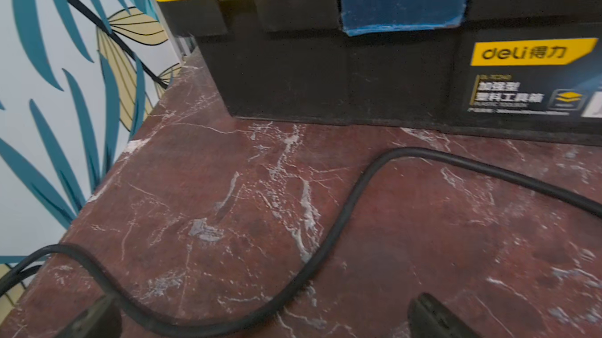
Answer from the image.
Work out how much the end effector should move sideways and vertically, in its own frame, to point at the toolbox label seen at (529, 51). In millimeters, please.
154 millimeters to the right, then 51 millimeters up.

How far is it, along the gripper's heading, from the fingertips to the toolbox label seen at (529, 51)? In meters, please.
0.114 meters.

